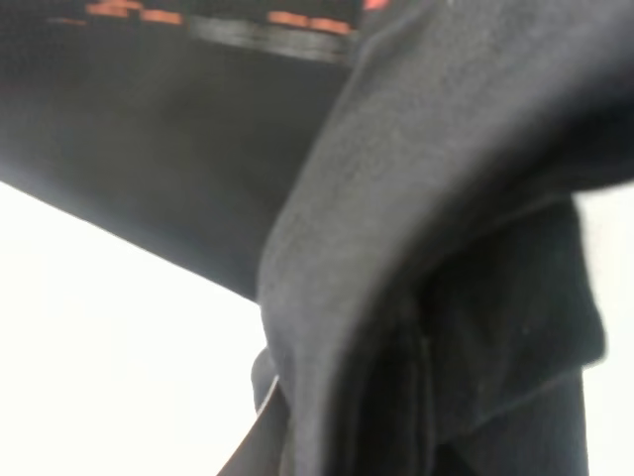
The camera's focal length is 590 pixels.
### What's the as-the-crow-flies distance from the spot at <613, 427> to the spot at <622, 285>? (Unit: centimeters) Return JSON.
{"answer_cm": 5.6}

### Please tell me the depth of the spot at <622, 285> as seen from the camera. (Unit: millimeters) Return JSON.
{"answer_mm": 212}

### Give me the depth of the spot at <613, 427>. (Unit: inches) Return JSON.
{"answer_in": 8.9}

